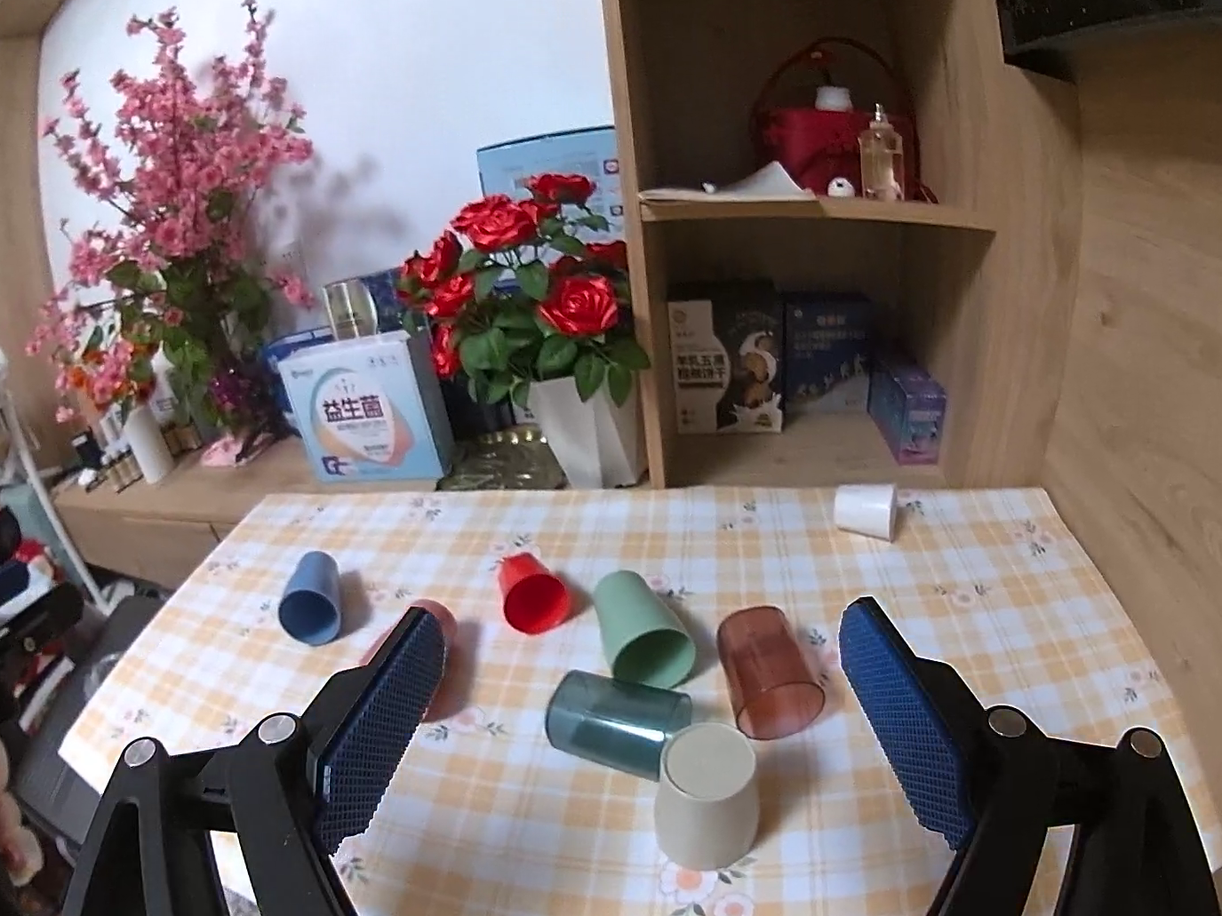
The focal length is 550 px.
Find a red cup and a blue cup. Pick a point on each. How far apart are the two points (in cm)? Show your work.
Red cup: pixel (535, 600), depth: about 51.4 cm
Blue cup: pixel (307, 611), depth: about 51.2 cm
Difference in the image plane: about 26.5 cm
Depth difference = 51.4 - 51.2 = 0.2 cm
Distance = sqrt(difference in the image plane^2 + depth difference^2) = sqrt(26.5^2 + 0.2^2) = 26.5 cm
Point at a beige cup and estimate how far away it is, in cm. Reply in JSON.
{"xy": [707, 796], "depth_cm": 24.9}
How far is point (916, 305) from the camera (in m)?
0.760
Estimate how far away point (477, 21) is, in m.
0.695
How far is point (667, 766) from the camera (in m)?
0.268
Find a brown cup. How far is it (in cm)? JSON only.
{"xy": [777, 696], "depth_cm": 35.2}
